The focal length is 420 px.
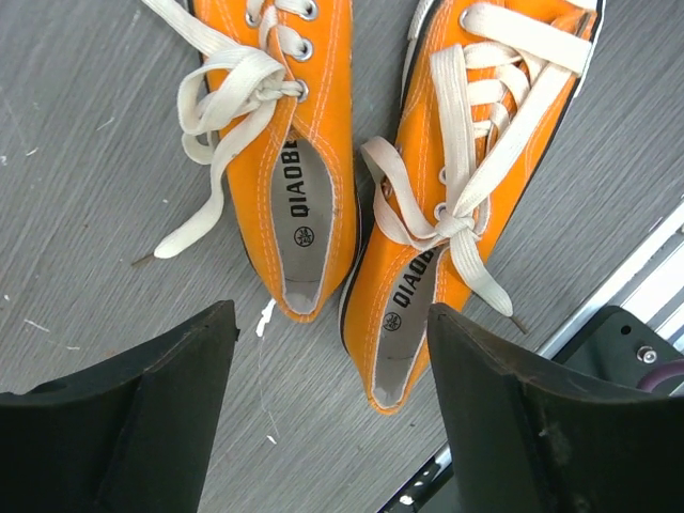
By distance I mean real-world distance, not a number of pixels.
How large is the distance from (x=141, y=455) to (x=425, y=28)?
0.195m

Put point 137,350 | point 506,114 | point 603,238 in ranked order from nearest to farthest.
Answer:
point 137,350, point 506,114, point 603,238

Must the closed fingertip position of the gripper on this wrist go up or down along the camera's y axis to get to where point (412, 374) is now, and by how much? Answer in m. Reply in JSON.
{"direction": "down", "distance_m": 0.036}

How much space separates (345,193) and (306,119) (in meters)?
0.036

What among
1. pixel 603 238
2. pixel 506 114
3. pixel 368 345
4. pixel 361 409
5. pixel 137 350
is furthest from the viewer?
pixel 361 409

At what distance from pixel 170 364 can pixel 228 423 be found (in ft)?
0.699

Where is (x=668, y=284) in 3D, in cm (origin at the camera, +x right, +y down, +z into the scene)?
(20.3, 1.4, 25.4)

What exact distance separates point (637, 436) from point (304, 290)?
167 mm

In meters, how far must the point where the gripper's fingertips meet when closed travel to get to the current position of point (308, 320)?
0.038

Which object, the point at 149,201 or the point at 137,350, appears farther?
the point at 149,201

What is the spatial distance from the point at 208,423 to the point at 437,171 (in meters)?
0.140

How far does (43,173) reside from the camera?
0.245 metres

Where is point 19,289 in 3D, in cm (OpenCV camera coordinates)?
(-20.1, 1.8, 26.3)

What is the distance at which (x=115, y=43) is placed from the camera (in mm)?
228

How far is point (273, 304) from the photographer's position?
0.262m

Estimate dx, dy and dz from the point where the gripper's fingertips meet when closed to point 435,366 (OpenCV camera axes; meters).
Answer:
(0.035, 0.017, -0.010)

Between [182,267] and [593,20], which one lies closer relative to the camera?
[593,20]

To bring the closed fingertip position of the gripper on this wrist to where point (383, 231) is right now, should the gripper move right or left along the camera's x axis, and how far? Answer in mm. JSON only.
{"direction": "right", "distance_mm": 24}

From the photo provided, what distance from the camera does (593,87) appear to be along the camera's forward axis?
22.8 cm

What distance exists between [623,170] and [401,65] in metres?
0.141

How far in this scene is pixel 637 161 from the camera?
0.237m

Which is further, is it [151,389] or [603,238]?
[603,238]

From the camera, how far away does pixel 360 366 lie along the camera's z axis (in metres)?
0.207

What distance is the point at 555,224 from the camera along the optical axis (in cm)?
24.6

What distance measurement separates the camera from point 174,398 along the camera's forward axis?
9.5 centimetres

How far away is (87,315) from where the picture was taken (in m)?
0.267

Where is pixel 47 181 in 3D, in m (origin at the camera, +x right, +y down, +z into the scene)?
(-0.171, -0.048, 0.246)
